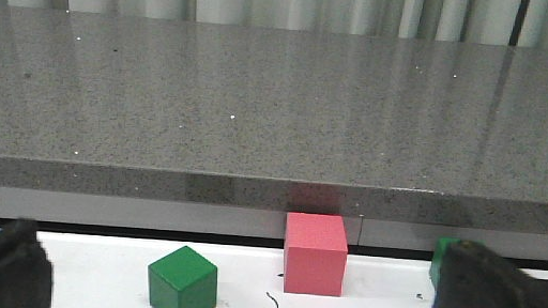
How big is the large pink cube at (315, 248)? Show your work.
Real size ~ 8.0 cm
Endpoints: (312, 293), (318, 215)
Size in pixels = sqrt((318 - 312)**2 + (293 - 215)**2) = 78 px
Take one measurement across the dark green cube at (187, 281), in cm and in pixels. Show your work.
Real size ~ 7.1 cm
Endpoints: (152, 305), (213, 265)
Size in pixels = sqrt((213 - 152)**2 + (305 - 265)**2) = 73 px
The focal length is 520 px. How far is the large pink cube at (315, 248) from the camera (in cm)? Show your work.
Depth = focal length * real size / size in pixels = 520 * 8.0 / 78 = 53.3 cm
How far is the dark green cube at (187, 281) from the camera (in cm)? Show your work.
Depth = focal length * real size / size in pixels = 520 * 7.1 / 73 = 50.6 cm
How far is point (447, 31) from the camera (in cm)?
111.8
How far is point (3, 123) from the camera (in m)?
0.634
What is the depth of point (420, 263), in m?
0.596
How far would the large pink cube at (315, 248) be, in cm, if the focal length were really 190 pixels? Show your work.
Depth = focal length * real size / size in pixels = 190 * 8.0 / 78 = 19.5 cm
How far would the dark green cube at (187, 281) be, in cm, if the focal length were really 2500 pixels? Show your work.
Depth = focal length * real size / size in pixels = 2500 * 7.1 / 73 = 243.2 cm
